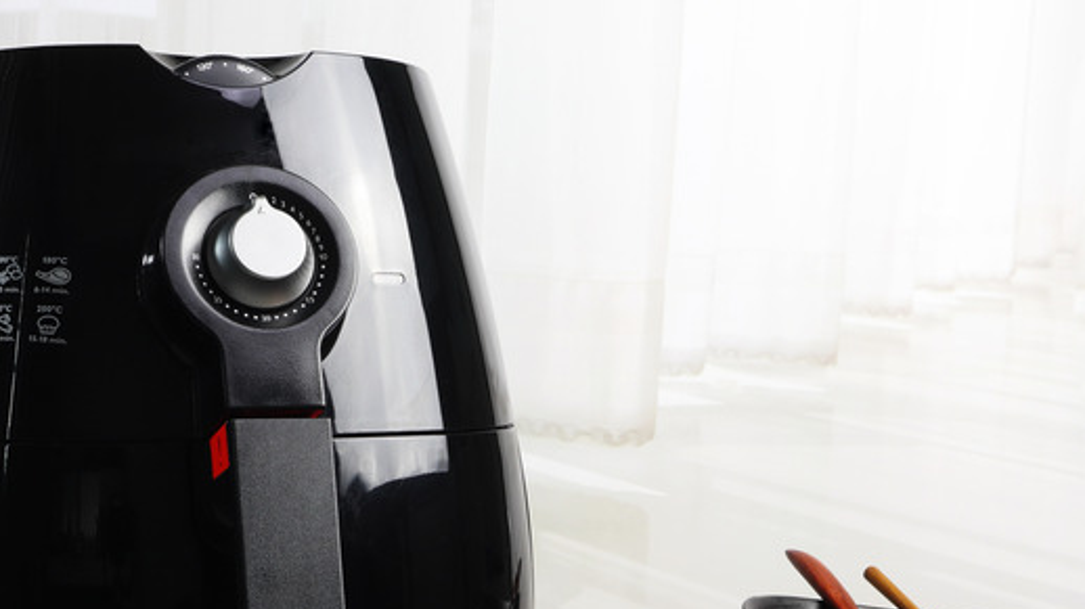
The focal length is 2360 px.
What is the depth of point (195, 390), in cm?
91.0
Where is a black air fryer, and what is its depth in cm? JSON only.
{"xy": [174, 474], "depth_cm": 90.8}
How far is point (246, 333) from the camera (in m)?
0.904
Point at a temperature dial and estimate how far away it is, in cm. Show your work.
Pixel: (260, 256)
Endpoints: (223, 214), (296, 298)
Apparent size = √((296 − 223)² + (298 − 214)²) = 111 px
Actual size ≈ 4.3 cm
Distance = focal length × actual size / apparent size = 2360 × 4.3 / 111 = 91.4 cm
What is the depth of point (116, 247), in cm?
91.9
